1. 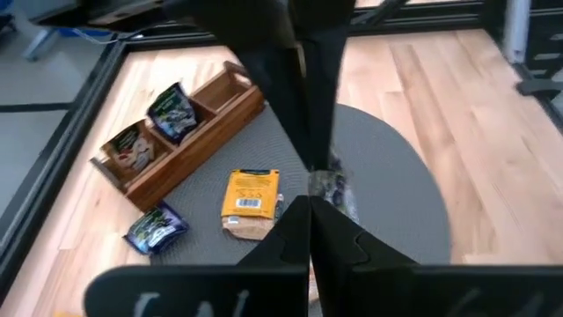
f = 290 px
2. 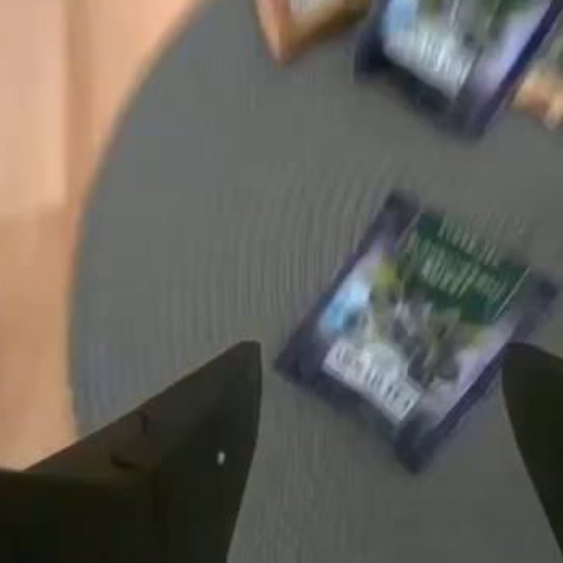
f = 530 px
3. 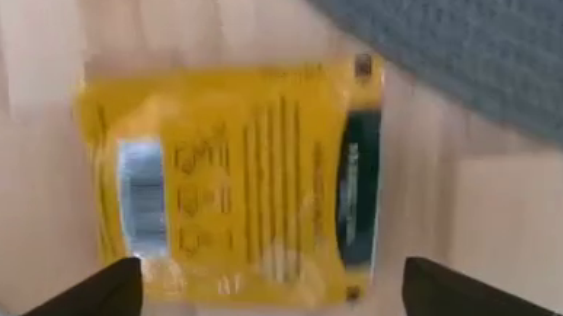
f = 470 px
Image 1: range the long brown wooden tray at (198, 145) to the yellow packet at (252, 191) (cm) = 9.8
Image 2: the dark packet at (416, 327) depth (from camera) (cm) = 17.4
